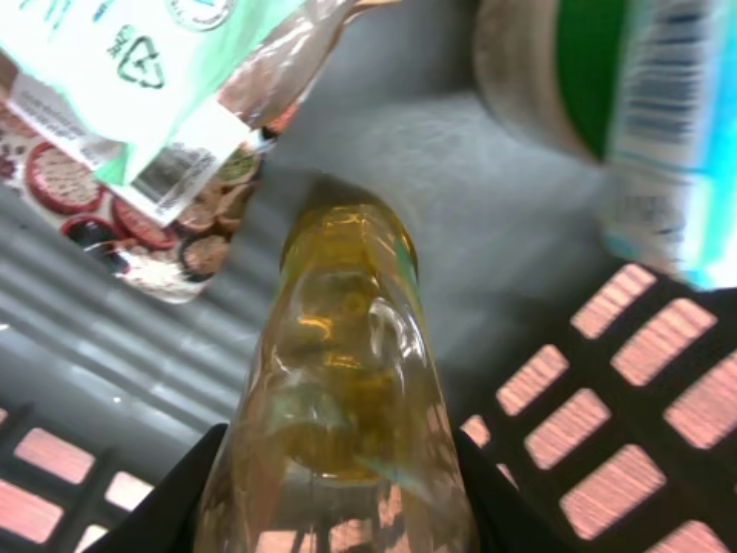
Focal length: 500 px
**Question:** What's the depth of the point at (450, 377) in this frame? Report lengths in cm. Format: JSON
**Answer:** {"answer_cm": 19.5}

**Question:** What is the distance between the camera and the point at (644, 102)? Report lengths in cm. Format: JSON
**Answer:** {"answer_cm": 7.0}

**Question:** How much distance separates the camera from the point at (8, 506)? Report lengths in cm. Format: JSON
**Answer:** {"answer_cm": 15.1}

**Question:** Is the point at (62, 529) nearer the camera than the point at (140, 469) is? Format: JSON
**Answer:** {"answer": true}

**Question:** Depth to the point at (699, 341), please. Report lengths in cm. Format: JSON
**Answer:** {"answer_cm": 13.4}

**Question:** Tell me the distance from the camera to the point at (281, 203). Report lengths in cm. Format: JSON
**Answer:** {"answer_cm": 16.8}

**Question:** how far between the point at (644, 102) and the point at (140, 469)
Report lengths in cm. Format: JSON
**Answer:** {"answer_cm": 20.4}

